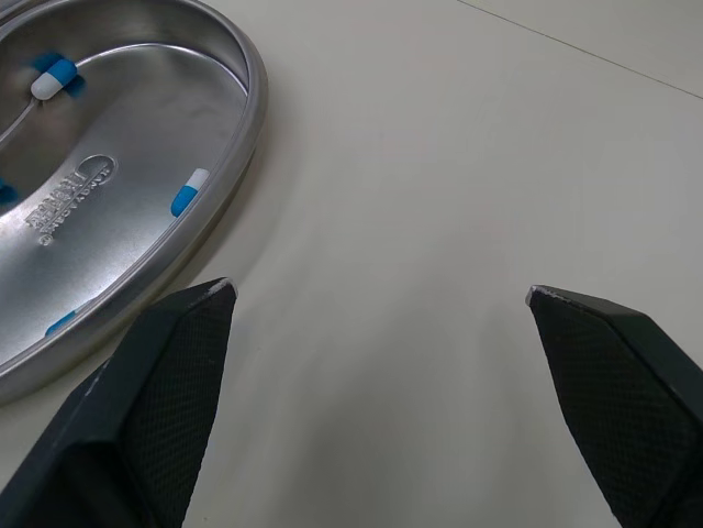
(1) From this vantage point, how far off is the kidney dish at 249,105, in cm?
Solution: The kidney dish at 249,105 sits about 14.4 cm away.
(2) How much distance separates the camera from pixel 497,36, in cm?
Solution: 19.7 cm from the camera.
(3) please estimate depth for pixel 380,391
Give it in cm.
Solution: Close to 11.9 cm.
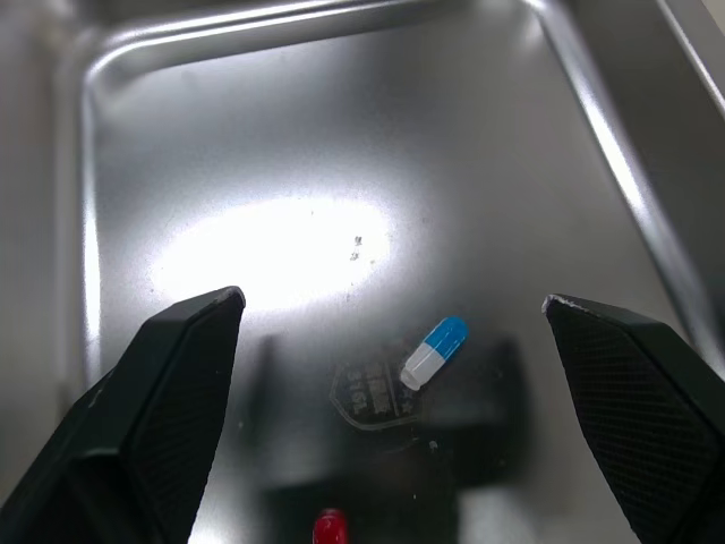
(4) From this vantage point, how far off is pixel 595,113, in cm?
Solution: Pixel 595,113 sits about 13.8 cm away.
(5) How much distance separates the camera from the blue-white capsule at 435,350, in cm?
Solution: 11.2 cm from the camera.
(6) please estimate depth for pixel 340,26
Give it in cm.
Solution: Close to 14.9 cm.
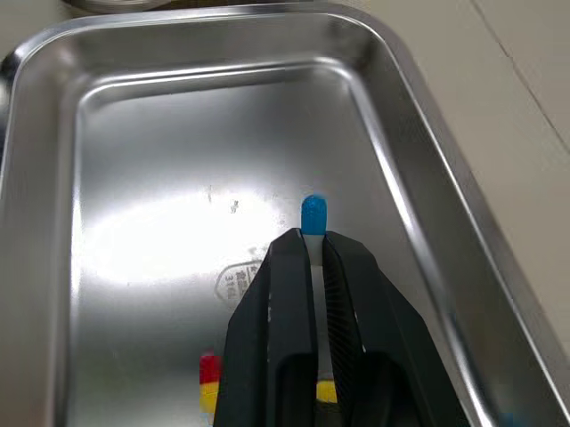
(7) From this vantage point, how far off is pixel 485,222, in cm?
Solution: Pixel 485,222 sits about 15.5 cm away.
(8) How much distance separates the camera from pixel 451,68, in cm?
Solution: 22.9 cm from the camera.
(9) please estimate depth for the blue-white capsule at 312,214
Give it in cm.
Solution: Close to 9.3 cm.
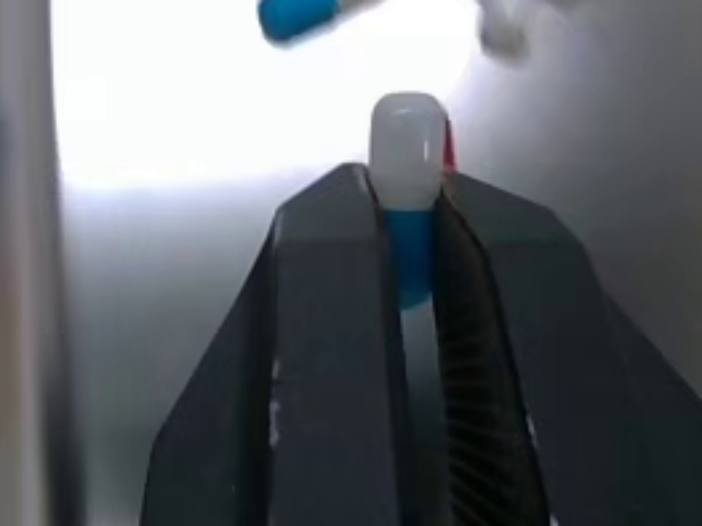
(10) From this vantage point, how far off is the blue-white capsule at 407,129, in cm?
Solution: The blue-white capsule at 407,129 sits about 10.9 cm away.
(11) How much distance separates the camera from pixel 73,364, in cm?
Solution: 14.0 cm from the camera.
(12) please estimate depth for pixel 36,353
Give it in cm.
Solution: Close to 13.7 cm.
